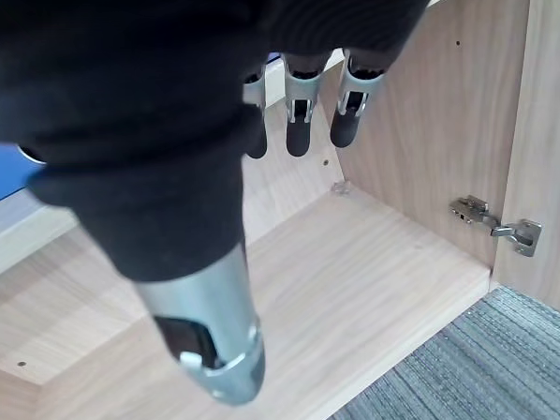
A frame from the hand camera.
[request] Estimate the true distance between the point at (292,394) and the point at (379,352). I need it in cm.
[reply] Best guess: 14.1 cm.
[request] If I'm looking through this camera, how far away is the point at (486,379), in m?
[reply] Roughly 0.398 m from the viewpoint.
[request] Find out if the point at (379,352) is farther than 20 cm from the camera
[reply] Yep
